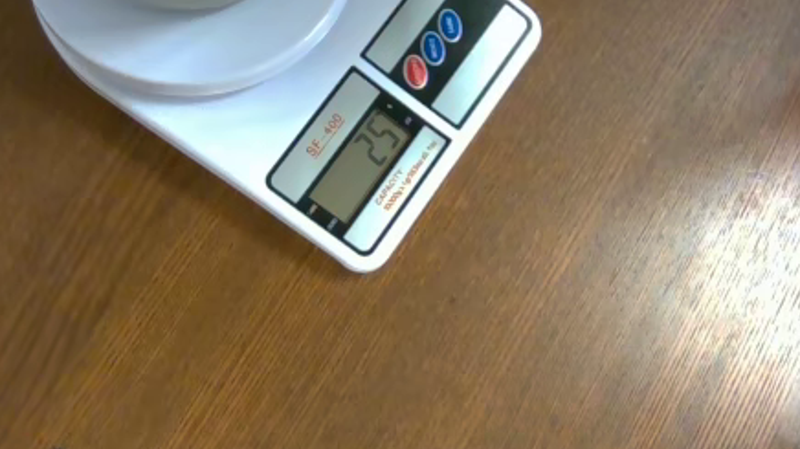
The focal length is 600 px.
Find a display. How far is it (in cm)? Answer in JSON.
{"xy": [377, 145], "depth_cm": 26.5}
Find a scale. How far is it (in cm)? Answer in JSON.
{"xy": [323, 88], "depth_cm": 26.3}
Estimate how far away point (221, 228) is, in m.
0.274
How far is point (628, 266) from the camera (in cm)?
28.3
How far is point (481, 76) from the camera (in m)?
0.276
